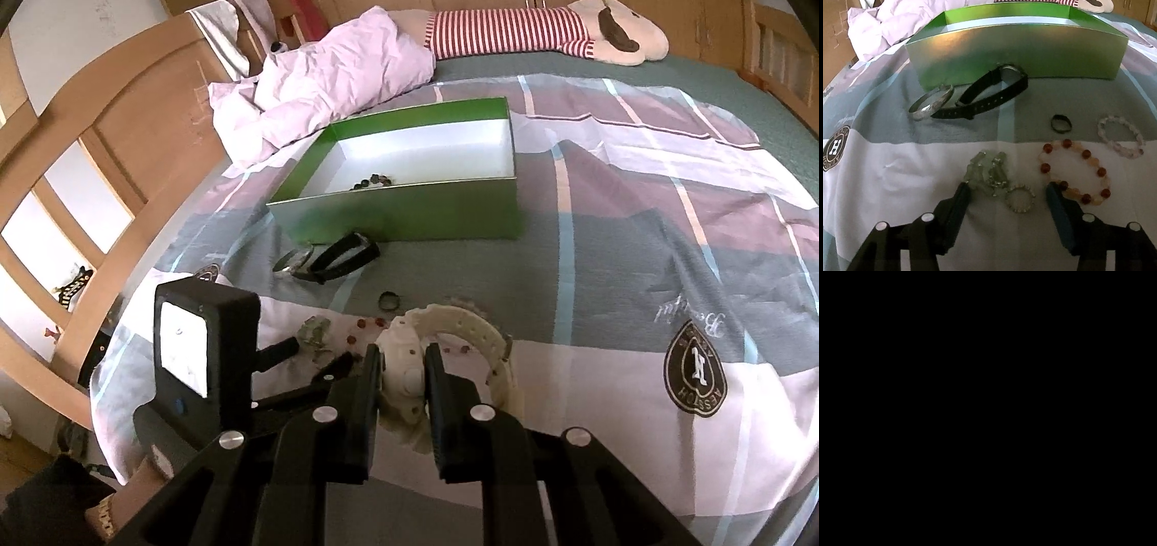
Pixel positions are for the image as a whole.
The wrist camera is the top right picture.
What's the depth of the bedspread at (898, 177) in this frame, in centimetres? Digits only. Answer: 13.1
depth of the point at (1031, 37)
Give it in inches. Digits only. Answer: 5.9
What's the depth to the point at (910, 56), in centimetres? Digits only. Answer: 16.1
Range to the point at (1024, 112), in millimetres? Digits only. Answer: 160
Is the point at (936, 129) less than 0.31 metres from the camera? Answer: yes
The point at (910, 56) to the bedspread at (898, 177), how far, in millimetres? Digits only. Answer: 131
